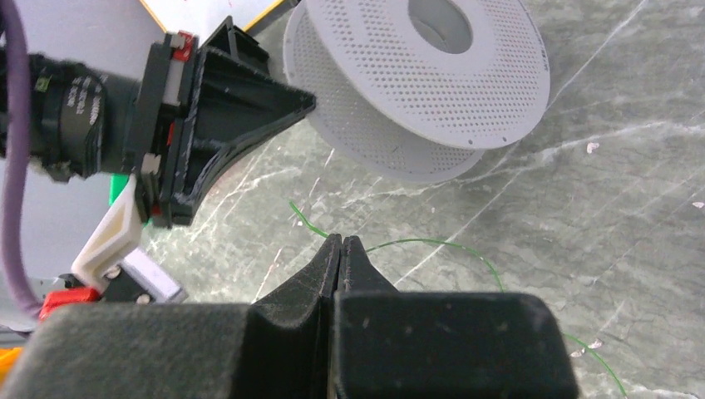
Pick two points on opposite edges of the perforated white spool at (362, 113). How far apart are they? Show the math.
Physical size ~ 15.3 cm
Edges: (283, 49), (445, 180)
Apparent size = sqrt((445 - 283)**2 + (180 - 49)**2) = 208 px
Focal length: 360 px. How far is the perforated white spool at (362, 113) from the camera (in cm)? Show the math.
Depth = focal length * physical size / apparent size = 360 * 15.3 / 208 = 26.5 cm
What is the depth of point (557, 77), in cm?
31.5
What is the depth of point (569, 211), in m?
0.28
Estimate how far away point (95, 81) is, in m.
0.18
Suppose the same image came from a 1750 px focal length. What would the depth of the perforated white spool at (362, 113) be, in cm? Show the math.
Depth = focal length * physical size / apparent size = 1750 * 15.3 / 208 = 128.7 cm
